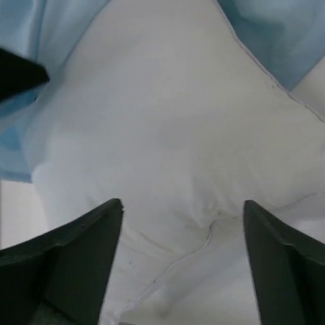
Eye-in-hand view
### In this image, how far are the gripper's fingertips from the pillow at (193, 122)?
92 mm

